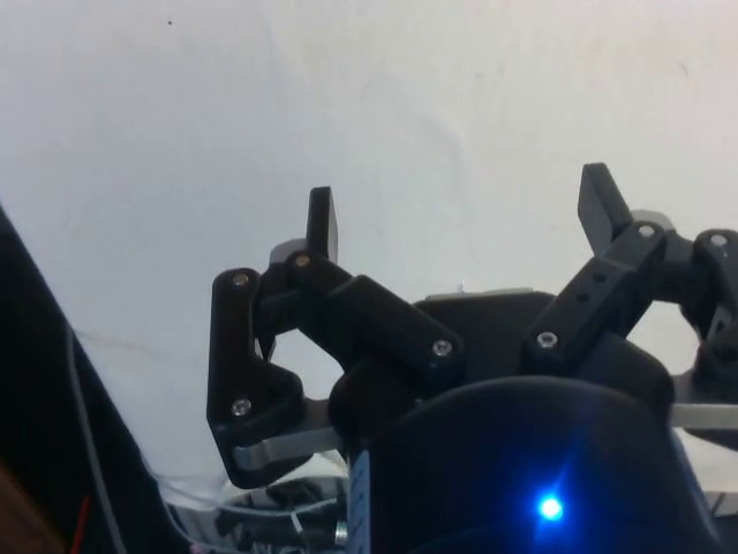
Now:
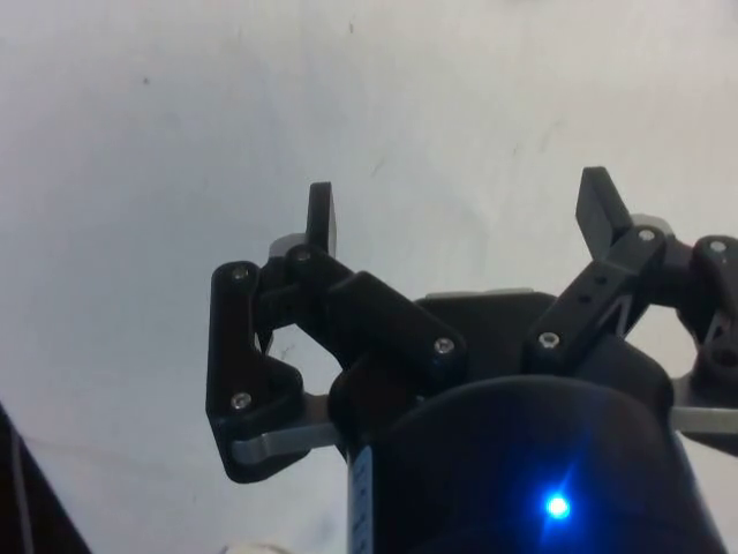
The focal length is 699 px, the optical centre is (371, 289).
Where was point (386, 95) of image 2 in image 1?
[366, 30]
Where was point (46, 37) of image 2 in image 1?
out of view
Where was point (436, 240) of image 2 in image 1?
[416, 158]
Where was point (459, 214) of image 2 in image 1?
[434, 133]
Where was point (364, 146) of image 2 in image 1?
[350, 74]
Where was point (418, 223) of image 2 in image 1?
[399, 142]
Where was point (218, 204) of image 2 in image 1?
[231, 128]
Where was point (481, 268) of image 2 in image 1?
[456, 182]
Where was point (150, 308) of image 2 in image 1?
[178, 221]
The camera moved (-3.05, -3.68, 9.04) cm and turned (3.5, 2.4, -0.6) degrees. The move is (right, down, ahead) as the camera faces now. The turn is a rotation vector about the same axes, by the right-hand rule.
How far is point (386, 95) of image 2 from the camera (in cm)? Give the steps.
Same point in image 1: (366, 30)
Lens distortion: small
Corrected for the turn = (366, 30) rotated by (-3.5, -2.4, 0.6) degrees = (340, 77)
Shift in x = 340 - 386 = -46 px
Pixels from centre = 340 - 371 = -31 px
Depth = (focal length * move right - pixels from centre * move ahead) / shift = (699 * (-3.05) - (-31) * 9.04) / (-46) = (-2131.95 - (-280.24)) / (-46) = -1851.71 / (-46) = 40.3 cm
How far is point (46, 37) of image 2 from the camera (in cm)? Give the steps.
Same point in image 1: out of view, so can't triangulate
Estimated depth ~ 36.0 cm
